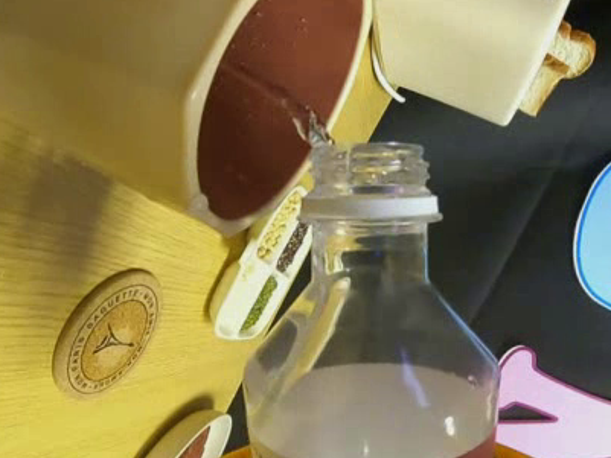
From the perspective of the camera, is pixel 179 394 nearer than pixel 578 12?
Yes

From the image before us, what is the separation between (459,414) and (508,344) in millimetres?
641

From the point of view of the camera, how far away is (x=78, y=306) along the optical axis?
216 millimetres

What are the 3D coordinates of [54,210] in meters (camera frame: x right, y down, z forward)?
(-0.100, -0.009, 0.181)

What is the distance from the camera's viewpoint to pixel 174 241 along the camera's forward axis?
11.09 inches

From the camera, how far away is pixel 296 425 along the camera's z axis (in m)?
0.10

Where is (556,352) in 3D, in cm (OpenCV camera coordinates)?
(36.3, 20.9, 64.4)

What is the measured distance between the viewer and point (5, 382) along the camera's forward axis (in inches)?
7.05

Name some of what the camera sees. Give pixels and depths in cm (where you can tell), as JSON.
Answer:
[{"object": "round wooden coaster", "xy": [107, 333], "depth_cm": 24.0}, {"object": "white divided tray", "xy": [264, 268], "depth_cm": 40.3}, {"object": "cream toaster", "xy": [470, 15], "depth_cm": 34.5}, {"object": "clear bottle", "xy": [371, 388]}, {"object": "cream cup", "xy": [111, 54], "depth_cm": 7.9}]

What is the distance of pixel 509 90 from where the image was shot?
0.42 meters

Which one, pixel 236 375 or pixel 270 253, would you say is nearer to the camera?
pixel 270 253

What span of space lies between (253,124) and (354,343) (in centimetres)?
7.7

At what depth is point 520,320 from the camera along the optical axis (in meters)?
0.66

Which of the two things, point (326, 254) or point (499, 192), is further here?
point (499, 192)

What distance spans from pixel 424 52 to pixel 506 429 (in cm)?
60.2

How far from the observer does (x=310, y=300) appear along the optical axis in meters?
0.11

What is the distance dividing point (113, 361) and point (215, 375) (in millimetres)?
186

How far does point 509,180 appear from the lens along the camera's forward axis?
2.273 feet
